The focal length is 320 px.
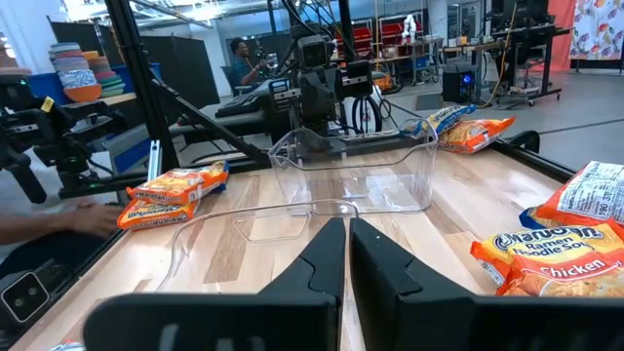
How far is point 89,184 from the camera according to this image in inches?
29.84

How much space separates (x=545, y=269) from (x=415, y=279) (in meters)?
0.25

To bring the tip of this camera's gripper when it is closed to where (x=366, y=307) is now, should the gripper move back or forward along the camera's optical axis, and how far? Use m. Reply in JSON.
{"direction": "back", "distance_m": 0.028}

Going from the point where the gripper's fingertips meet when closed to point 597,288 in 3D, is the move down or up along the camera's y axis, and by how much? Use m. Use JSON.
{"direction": "down", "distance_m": 0.062}

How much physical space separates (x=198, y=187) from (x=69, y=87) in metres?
1.96

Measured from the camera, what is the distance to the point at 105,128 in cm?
74.2

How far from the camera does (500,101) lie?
15.403ft

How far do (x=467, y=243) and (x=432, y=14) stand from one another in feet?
17.75

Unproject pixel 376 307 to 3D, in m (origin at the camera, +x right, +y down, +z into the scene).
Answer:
(0.014, 0.030, 0.071)

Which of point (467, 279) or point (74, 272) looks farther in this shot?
point (74, 272)

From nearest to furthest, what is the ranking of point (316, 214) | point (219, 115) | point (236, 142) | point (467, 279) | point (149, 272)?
point (467, 279) → point (149, 272) → point (316, 214) → point (236, 142) → point (219, 115)

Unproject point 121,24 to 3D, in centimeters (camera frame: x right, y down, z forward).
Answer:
(-41.1, -31.7, 65.7)

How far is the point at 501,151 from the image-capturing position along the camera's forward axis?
67.3cm

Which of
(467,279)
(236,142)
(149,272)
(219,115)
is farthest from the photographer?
(219,115)

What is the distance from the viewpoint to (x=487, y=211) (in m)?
0.46

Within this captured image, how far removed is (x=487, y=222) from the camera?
0.43 metres

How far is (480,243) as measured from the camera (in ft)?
0.99

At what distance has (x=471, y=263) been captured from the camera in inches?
13.99

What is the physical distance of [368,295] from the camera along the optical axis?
0.08 m

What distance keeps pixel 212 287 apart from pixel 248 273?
0.148ft

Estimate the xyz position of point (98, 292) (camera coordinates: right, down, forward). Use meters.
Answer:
(-0.287, 0.153, 0.411)

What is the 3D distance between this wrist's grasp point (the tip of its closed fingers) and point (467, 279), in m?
0.28

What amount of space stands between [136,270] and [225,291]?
0.538 ft

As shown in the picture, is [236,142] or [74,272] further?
[236,142]

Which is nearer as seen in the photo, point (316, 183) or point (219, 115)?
point (316, 183)

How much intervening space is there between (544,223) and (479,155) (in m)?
0.33

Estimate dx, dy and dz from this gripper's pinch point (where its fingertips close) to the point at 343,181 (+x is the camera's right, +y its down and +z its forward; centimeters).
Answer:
(3.1, -0.9, 37.9)
